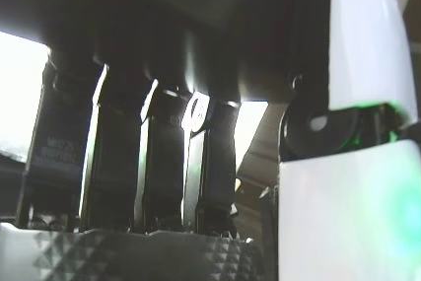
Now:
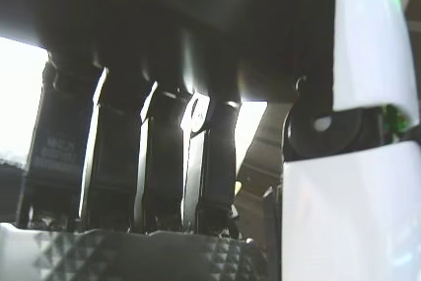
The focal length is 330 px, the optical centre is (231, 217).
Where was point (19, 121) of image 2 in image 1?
[16, 111]
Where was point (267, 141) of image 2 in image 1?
[261, 155]
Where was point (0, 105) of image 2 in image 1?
out of view
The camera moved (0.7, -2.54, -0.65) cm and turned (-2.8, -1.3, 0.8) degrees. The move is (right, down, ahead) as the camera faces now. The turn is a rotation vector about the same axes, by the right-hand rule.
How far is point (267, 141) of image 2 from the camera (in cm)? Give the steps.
Match in image 1: (261, 155)
Lens distortion: small
Without the rotation = (261, 155) rotated by (2.8, 1.3, -0.8) degrees = (268, 137)
Shift in y = 137 - 141 = -4 px, too small to triangulate
Estimated depth ~ 225.0 cm
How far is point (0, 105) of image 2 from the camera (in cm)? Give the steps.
Match in image 1: out of view, so can't triangulate
Estimated depth ~ 35.7 cm
